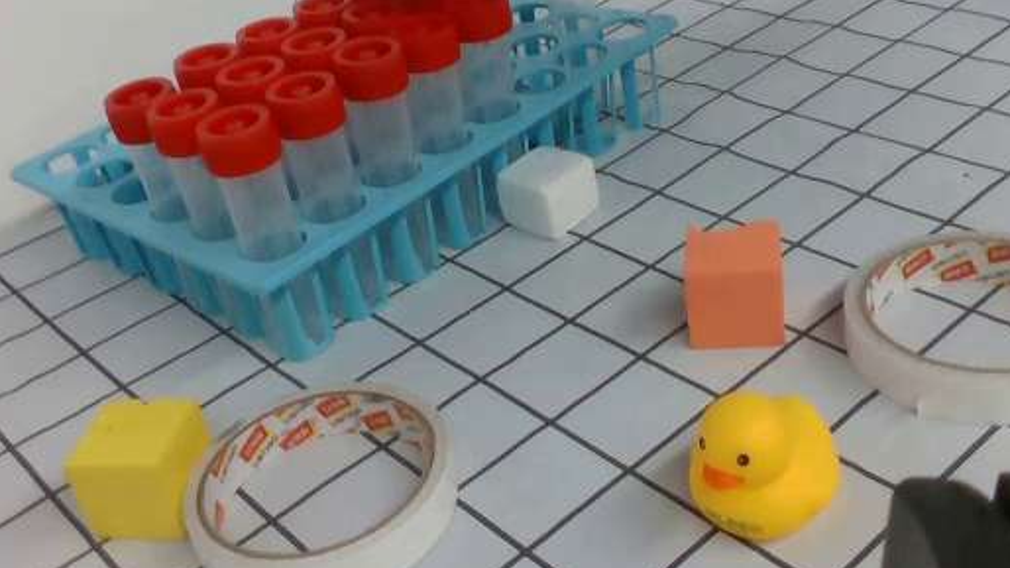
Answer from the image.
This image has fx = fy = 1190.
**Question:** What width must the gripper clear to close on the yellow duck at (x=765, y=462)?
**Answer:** Approximately 5.0 cm.

